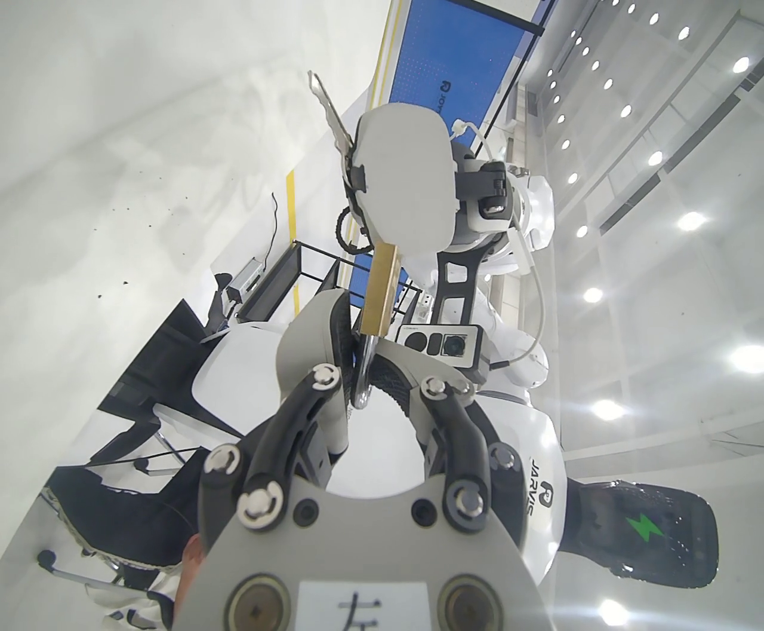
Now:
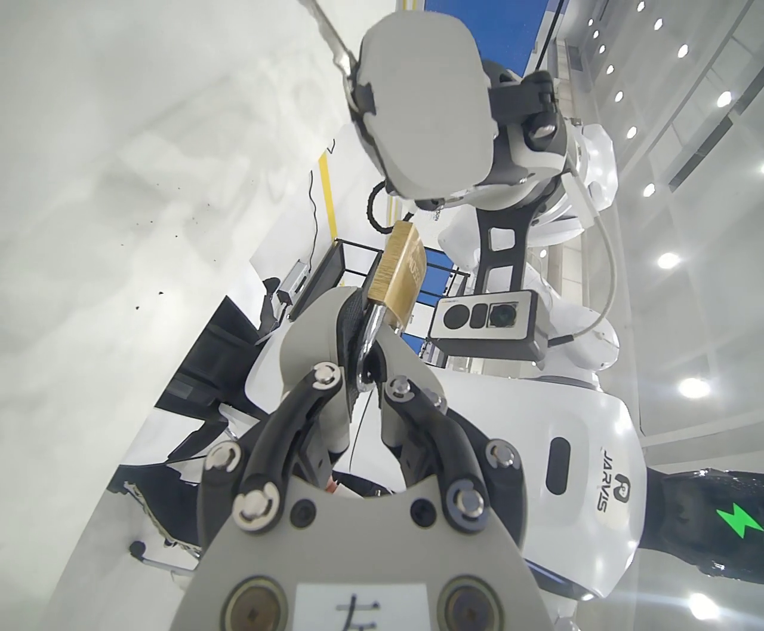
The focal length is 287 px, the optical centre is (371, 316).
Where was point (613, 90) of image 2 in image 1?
[561, 138]
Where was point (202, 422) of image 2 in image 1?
[132, 422]
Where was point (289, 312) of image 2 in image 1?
[237, 310]
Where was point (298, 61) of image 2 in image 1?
[290, 72]
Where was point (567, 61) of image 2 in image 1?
[525, 105]
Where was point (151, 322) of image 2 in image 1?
[111, 313]
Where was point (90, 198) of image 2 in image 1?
[72, 179]
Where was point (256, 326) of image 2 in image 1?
[203, 323]
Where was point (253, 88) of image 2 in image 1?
[246, 91]
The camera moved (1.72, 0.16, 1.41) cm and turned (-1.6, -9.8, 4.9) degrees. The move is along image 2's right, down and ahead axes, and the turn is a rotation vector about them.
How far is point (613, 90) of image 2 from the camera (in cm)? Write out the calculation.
Same point in image 1: (561, 138)
Lens distortion: too large to triangulate
Depth by eye: about 563.3 cm
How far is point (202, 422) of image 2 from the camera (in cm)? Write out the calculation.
Same point in image 1: (132, 422)
Lens distortion: too large to triangulate
Depth by eye: about 83.4 cm
